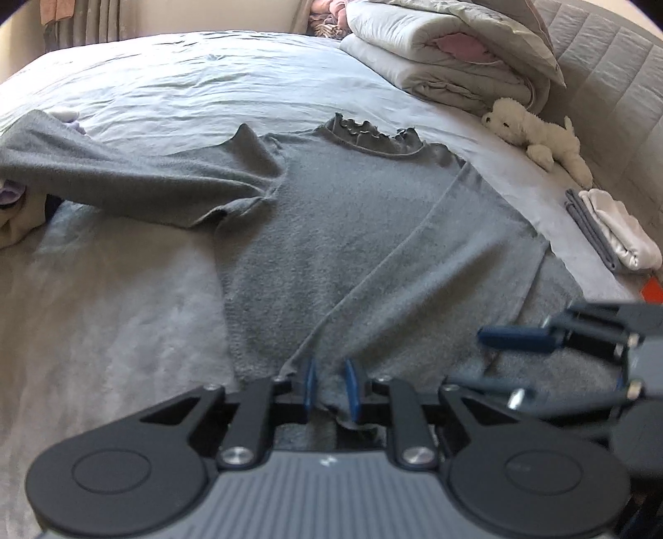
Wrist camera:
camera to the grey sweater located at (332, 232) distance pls It's roughly 23.1 cm from the lens.
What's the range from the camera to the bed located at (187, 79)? Somewhere near 43.1 cm.
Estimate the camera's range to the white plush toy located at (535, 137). About 53.3 cm from the camera.
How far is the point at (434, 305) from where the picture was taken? That's 20.5 cm.
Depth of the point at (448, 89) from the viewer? That's 61.7 cm.
